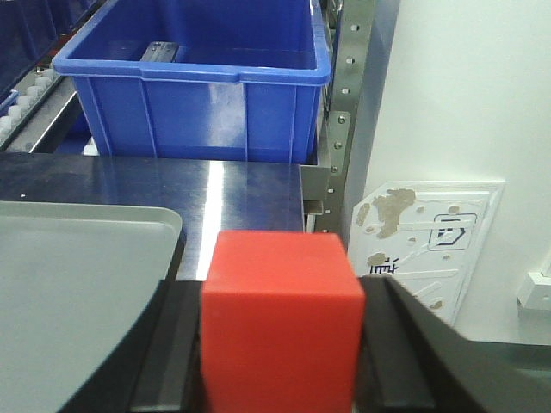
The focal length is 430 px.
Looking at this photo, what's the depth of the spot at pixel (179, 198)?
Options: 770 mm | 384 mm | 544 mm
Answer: 544 mm
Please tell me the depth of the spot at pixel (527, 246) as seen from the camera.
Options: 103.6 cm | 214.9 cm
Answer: 103.6 cm
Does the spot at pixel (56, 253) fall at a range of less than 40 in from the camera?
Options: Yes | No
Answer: Yes
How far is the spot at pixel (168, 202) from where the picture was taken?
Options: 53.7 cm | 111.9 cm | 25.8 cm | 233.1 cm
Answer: 53.7 cm
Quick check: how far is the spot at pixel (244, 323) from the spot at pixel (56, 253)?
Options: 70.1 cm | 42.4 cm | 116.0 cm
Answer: 42.4 cm
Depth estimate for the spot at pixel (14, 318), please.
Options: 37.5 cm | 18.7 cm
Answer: 37.5 cm
